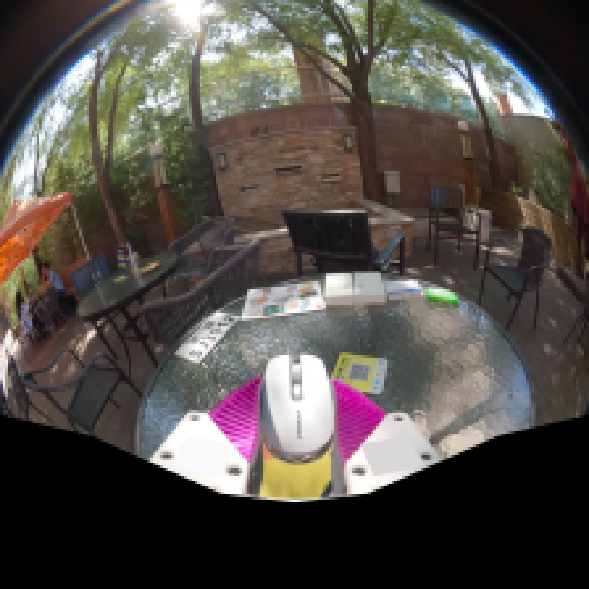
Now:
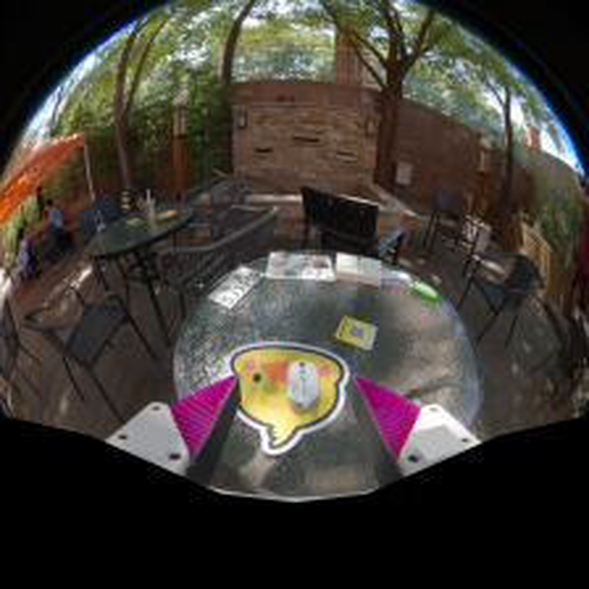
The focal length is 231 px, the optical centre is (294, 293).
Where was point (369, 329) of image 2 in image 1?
[377, 365]
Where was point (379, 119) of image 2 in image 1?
[356, 131]
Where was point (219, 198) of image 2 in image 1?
[209, 244]
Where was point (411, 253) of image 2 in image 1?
[417, 261]
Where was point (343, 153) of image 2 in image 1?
[328, 175]
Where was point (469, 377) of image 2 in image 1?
[517, 390]
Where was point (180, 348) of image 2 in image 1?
[144, 412]
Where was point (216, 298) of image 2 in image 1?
[184, 353]
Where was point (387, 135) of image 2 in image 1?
[367, 146]
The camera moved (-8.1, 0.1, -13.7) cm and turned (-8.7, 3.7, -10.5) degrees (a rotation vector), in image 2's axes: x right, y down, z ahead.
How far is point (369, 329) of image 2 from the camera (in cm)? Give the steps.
Same point in image 1: (377, 365)
Lens distortion: too large to triangulate
Depth ≈ 54.0 cm
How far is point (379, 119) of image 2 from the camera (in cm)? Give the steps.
Same point in image 1: (356, 131)
Lens distortion: too large to triangulate
Depth ≈ 301.0 cm
